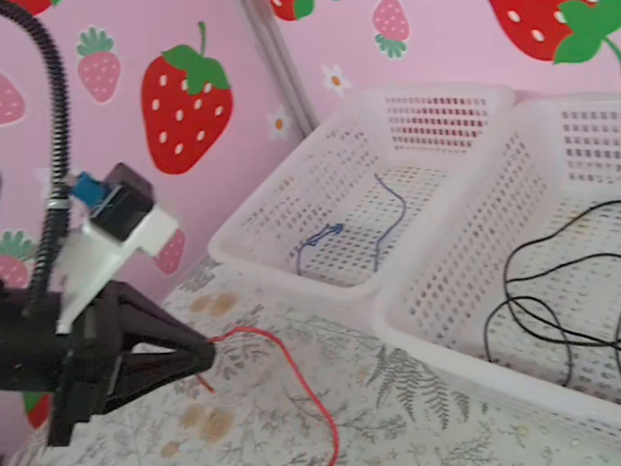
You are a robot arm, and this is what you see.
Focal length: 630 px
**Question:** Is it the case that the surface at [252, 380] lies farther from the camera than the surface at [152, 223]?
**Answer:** Yes.

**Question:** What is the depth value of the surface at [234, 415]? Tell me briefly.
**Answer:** 71 cm.

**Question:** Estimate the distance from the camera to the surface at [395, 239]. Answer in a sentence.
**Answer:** I'd say 80 cm.

